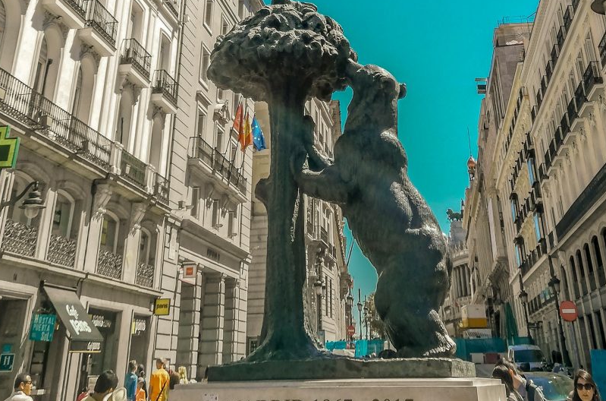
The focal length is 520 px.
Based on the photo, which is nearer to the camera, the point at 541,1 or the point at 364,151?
the point at 364,151

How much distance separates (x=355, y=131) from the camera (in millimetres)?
4366

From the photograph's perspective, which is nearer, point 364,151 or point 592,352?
point 364,151

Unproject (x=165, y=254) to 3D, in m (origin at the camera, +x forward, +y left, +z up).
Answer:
(21.38, 5.61, -2.18)

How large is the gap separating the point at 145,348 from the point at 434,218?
17.8m

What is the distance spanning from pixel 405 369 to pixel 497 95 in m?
64.2

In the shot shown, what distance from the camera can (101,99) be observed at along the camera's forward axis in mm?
18274

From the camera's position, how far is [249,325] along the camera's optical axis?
3184 cm

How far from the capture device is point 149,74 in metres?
20.9

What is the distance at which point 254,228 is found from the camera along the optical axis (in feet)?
112

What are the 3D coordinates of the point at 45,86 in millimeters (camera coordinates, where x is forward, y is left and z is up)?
(16043, 7969, 3528)

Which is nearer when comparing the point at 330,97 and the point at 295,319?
the point at 295,319

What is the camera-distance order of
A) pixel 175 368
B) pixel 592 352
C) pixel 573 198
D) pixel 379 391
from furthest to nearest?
pixel 573 198 > pixel 175 368 > pixel 592 352 > pixel 379 391

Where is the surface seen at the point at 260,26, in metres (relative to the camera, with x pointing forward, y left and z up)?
(4.55, 0.37, 1.51)

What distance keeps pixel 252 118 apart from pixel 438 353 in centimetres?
2845

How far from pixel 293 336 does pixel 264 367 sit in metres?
0.36

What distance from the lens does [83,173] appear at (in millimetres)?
16674

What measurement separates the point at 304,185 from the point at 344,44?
4.62 ft

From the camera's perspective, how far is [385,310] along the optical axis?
163 inches

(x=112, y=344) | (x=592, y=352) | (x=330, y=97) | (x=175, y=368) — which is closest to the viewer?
(x=330, y=97)

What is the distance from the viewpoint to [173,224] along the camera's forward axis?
21.9m

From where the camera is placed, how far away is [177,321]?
22.2 metres

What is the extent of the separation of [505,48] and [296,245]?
197 ft
